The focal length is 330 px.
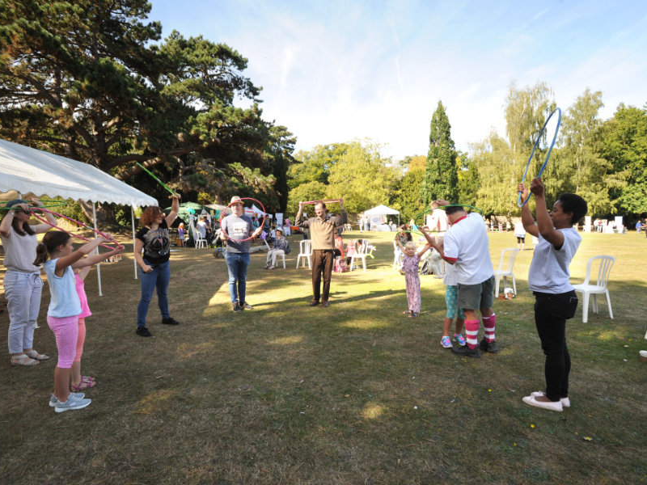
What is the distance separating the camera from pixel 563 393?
312 centimetres

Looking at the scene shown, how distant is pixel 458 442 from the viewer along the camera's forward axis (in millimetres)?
2642

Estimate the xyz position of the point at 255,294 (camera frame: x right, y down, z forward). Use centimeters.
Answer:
(-163, 124, 783)

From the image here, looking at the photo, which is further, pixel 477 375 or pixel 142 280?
pixel 142 280

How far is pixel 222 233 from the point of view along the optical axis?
570cm

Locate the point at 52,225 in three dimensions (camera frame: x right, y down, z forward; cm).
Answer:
(-326, -20, 389)

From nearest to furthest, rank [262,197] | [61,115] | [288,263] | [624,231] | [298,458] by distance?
[298,458], [288,263], [61,115], [262,197], [624,231]

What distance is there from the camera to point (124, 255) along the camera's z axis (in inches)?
579

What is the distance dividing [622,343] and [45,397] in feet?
23.0

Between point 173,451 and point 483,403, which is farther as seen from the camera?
point 483,403

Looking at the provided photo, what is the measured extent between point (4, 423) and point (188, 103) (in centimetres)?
2483

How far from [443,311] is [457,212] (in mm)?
2763

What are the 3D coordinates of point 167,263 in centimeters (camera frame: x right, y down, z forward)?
(-242, 33, 508)

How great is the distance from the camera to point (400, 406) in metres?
3.15

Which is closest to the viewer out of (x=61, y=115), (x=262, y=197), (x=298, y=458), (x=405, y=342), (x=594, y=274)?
(x=298, y=458)

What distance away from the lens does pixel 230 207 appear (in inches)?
226

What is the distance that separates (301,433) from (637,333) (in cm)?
535

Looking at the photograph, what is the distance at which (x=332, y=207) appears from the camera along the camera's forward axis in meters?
31.6

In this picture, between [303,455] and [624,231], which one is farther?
[624,231]

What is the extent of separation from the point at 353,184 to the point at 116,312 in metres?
38.2

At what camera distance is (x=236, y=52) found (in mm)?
25049

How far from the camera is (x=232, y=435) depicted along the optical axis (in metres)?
2.72

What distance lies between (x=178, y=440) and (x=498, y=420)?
2.69 metres
